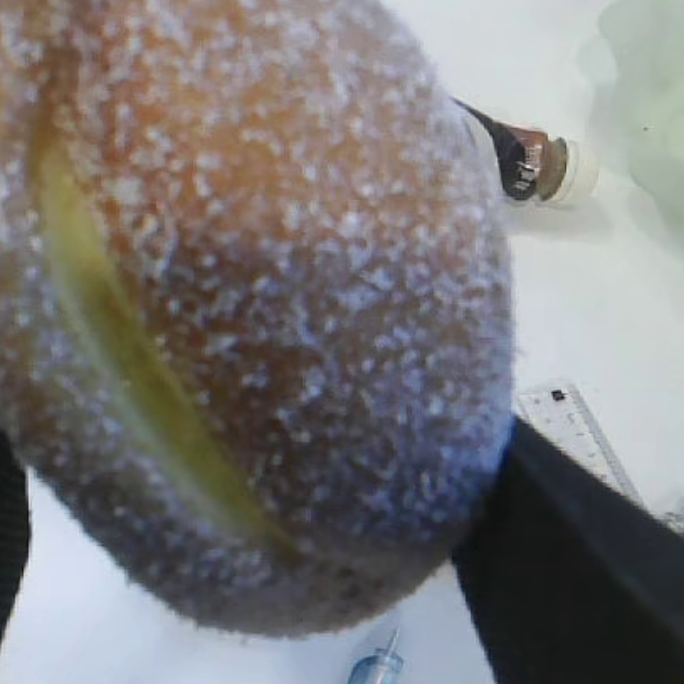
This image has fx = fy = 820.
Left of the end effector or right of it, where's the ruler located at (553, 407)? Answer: Right
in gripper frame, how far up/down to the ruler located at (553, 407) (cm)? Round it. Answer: 15 centimetres down
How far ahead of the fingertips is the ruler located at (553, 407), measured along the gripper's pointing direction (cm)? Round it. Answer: 21 centimetres
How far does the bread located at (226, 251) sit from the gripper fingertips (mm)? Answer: 51 millimetres
